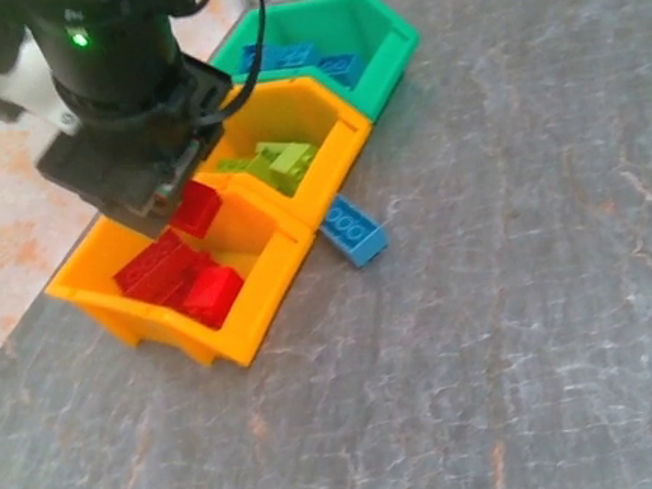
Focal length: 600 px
Prompt: How far should the jaws open to grab the blue lego near (350, 229)?
Response: 0.036m

Prompt: Estimate how far from the lens the blue lego near (350, 229) is.
Response: 0.458m

